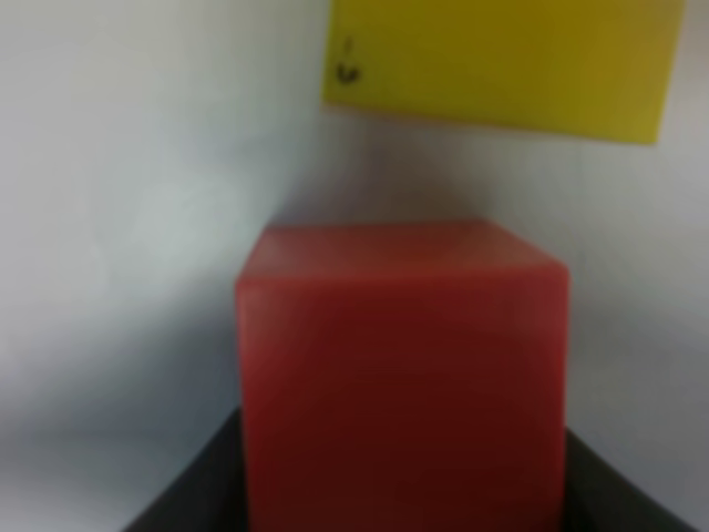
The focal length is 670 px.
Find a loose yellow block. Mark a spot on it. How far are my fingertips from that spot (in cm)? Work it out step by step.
Where the fingertips would meet: pixel (371, 435), depth ≈ 12.0 cm
Loose yellow block: pixel (504, 67), depth ≈ 7.3 cm
Ahead = object depth - fingertip depth = 7.3 - 12.0 = -4.7 cm
Right of the fingertips ≈ 1.3 cm
Down from the fingertips ≈ -5.1 cm
Total distance = √(ahead² + right² + down²) = √((-4.7)² + 1.3² + (-5.1)²) = 7.1 cm
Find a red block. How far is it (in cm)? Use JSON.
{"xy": [404, 378], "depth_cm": 8.8}
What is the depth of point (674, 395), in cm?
12.0
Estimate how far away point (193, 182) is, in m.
0.108
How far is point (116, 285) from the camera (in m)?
0.111
